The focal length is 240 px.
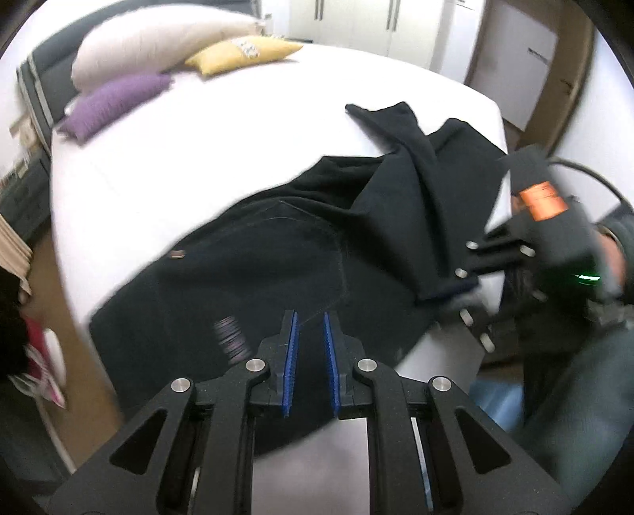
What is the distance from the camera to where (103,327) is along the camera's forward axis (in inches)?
5.97

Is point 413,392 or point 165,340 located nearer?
point 413,392

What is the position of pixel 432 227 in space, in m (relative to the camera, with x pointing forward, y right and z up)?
(0.200, 0.108, 0.034)

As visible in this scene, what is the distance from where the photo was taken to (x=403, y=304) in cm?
18.3

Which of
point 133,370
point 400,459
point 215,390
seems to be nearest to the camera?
point 400,459

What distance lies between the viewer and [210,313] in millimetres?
164

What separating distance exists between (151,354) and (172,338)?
2.3 centimetres

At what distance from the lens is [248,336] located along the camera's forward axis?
163 mm

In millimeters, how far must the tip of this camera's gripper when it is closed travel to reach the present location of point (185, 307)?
96

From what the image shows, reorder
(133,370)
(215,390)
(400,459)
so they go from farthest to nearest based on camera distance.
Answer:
1. (133,370)
2. (215,390)
3. (400,459)

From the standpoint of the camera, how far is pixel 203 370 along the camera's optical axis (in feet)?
0.494

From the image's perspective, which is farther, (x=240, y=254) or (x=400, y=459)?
(x=240, y=254)

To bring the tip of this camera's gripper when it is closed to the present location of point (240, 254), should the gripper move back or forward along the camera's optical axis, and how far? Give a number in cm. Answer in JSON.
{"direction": "forward", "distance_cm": 4.2}

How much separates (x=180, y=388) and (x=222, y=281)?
114 millimetres

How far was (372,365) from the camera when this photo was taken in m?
0.078

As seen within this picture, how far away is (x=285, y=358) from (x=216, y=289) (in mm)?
106

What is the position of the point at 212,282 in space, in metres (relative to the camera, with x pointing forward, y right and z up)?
(0.169, -0.071, -0.012)

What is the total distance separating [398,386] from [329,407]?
4.72 inches

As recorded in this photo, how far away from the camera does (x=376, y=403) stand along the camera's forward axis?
61mm

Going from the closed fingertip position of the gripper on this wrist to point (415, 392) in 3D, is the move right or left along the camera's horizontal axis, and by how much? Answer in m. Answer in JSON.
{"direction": "right", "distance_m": 0.035}

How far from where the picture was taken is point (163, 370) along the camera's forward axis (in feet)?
0.483

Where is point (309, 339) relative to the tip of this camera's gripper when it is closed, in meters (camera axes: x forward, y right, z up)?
(0.037, -0.001, -0.016)

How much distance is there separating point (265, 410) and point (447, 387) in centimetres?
5.8

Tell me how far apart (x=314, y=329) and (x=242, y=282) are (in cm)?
6.1

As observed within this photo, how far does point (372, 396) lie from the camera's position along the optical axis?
2.61 inches

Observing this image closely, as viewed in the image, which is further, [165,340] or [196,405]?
[165,340]

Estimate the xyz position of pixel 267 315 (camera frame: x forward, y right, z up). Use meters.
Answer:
(0.170, -0.030, -0.034)
